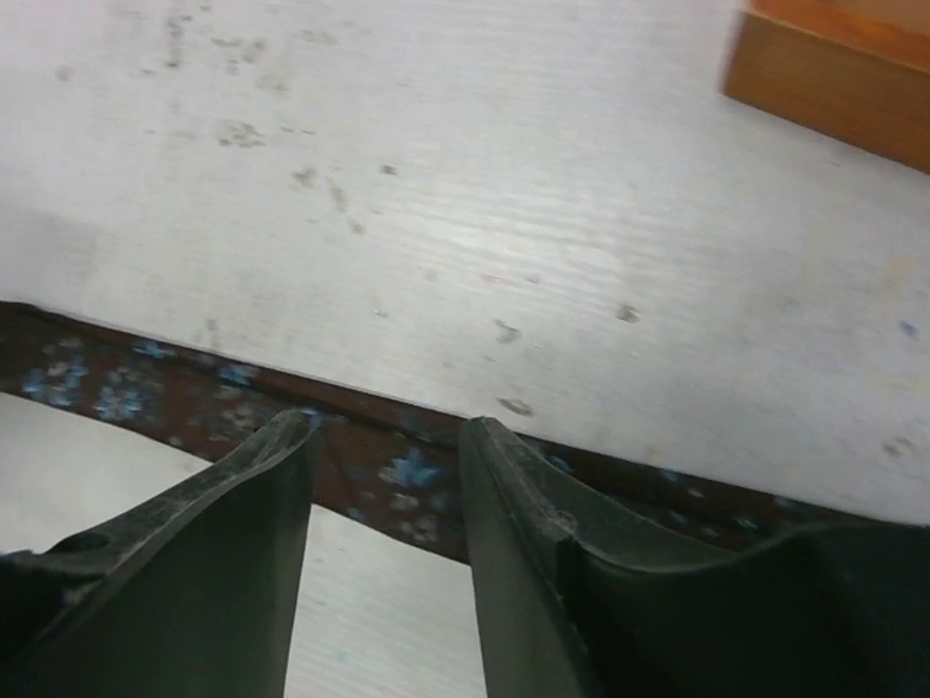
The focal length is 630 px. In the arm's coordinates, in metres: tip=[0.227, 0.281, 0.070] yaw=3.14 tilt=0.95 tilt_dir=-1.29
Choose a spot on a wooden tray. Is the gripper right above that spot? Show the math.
Wooden tray: at (884, 71)
Spot straight below the gripper: (461, 407)
Gap right in the image ≈ 0.107 m
Gap up in the image ≈ 0.077 m
Image right, in the arm's axes = (cos(yaw), sin(yaw)) = (cos(3.14), sin(3.14)) = (-1.000, 0.002)
Image up, in the arm's axes = (-sin(yaw), cos(yaw)) = (-0.002, -1.000)
Move = gap right × image right + gap up × image up = 0.107 × (-1.000, 0.002) + 0.077 × (-0.002, -1.000) = (-0.107, -0.077) m
Goal = tip + move = (0.227, 0.281) + (-0.107, -0.077) = (0.120, 0.204) m
Distance to move = √((-0.107)² + (-0.077)²) = 0.132 m
Lined up (within 0.02 m)? 0.132 ≥ 0.02, so no
